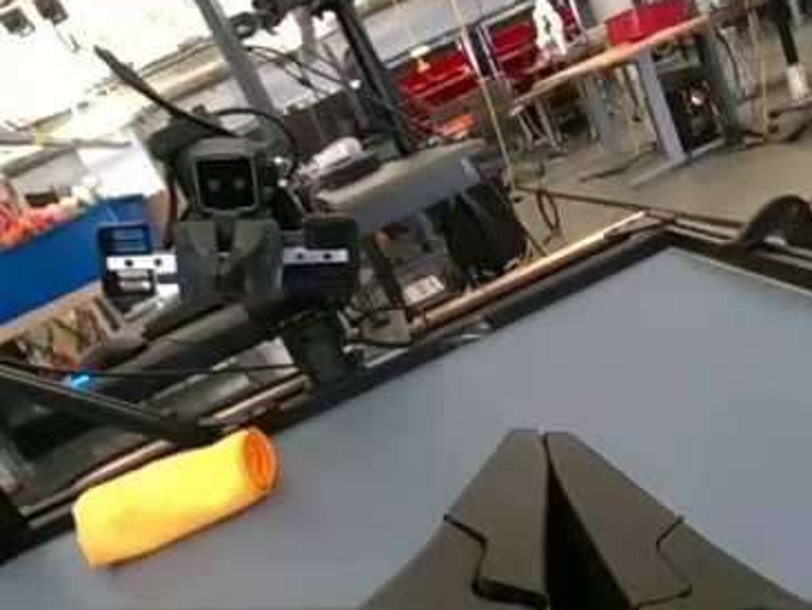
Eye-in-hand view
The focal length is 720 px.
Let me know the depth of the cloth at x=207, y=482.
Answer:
58.0 centimeters
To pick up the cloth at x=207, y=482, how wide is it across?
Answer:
6.3 centimeters
